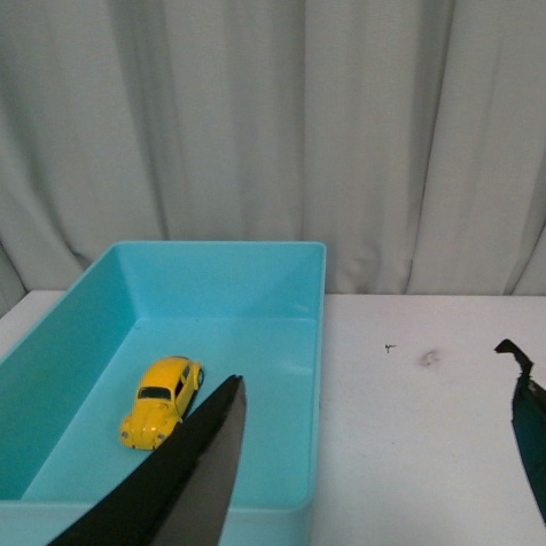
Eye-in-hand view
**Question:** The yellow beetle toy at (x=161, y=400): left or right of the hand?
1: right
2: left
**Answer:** 2

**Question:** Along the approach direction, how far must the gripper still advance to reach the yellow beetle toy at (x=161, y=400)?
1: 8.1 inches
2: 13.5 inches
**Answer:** 1

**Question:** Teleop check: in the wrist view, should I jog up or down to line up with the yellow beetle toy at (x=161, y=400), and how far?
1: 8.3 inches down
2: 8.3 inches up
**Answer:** 1

